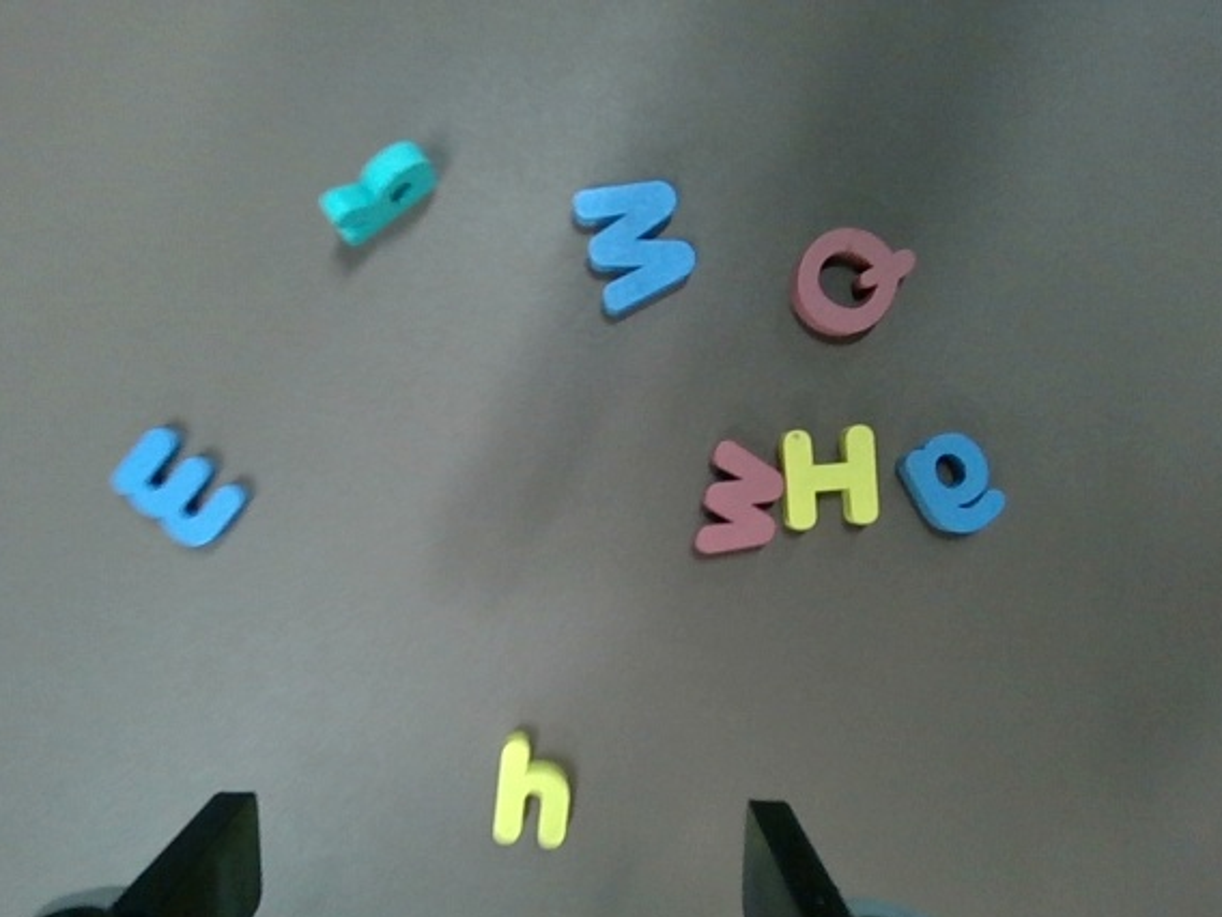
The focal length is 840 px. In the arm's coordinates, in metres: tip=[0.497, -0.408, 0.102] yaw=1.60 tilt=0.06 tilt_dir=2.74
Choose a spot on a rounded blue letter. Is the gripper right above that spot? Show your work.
Rounded blue letter: pixel (951, 485)
Where the gripper would land: (516, 703)
Offset right in the picture: about 0.145 m
Offset up in the picture: about 0.069 m
Picture right, in the arm's axes = (cos(yaw), sin(yaw)) = (cos(1.60), sin(1.60)) = (-0.029, 1.000)
Picture up, in the arm's axes = (-sin(yaw), cos(yaw)) = (-1.000, -0.029)
Move = offset right * picture right + offset up * picture up = 0.145 * (-0.029, 1.000) + 0.069 * (-1.000, -0.029) = (-0.073, 0.143) m
Goal = tip + move = (0.497, -0.408) + (-0.073, 0.143) = (0.424, -0.265) m
Distance to move = sqrt((-0.073)^2 + 0.143^2) = 0.161 m
Lined up (within 0.02 m)? 0.161 >= 0.02, so no
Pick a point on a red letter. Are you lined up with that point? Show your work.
Red letter: pixel (741, 502)
Where the gripper would land: (516, 703)
Offset right in the picture: about 0.073 m
Offset up in the picture: about 0.065 m
Picture right, in the arm's axes = (cos(yaw), sin(yaw)) = (cos(1.60), sin(1.60)) = (-0.029, 1.000)
Picture up, in the arm's axes = (-sin(yaw), cos(yaw)) = (-1.000, -0.029)
Move = offset right * picture right + offset up * picture up = 0.073 * (-0.029, 1.000) + 0.065 * (-1.000, -0.029) = (-0.067, 0.071) m
Goal = tip + move = (0.497, -0.408) + (-0.067, 0.071) = (0.430, -0.337) m
Distance to move = sqrt((-0.067)^2 + 0.071^2) = 0.098 m
Lined up (within 0.02 m)? 0.098 >= 0.02, so no
